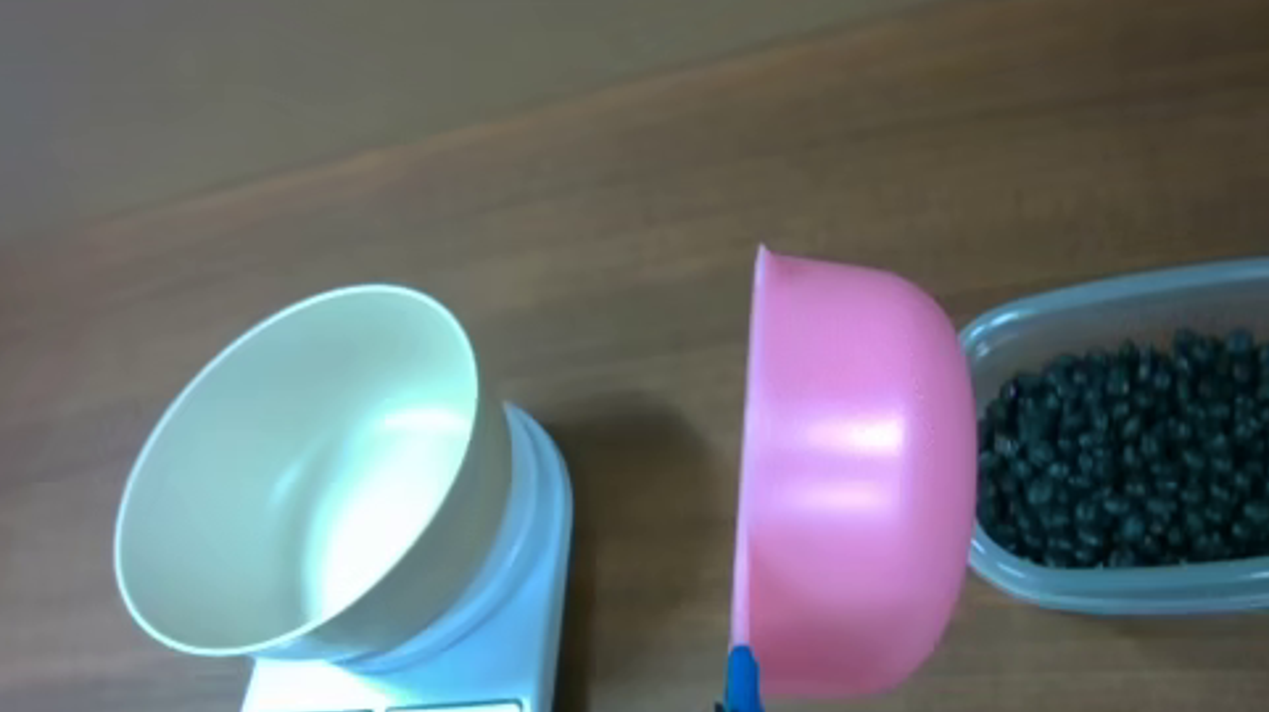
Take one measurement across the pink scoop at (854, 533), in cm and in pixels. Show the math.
True size ≈ 5.6 cm
Edges: (845, 694), (871, 270)
Size in the image = √((871 − 845)² + (694 − 270)²) = 425 px
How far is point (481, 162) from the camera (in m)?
0.573
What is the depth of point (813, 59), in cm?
52.8
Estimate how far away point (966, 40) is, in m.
0.497
